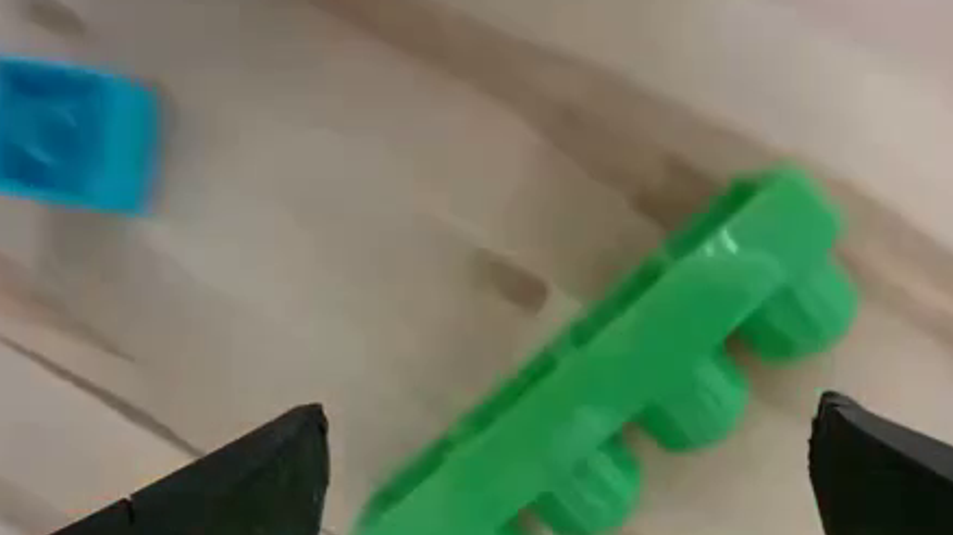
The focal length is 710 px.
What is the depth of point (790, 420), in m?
0.184
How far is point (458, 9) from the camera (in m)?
0.188
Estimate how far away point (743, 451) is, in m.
0.185
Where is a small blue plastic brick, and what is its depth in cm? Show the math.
Location: (70, 118)
Opposite edges: (57, 202), (76, 66)
Size in the image = √((76 − 57)² + (202 − 66)²) = 137 px
Actual size ≈ 3.3 cm
Distance from the camera = focal length × actual size ÷ size in the image = 710 × 3.3 ÷ 137 = 17.1 cm
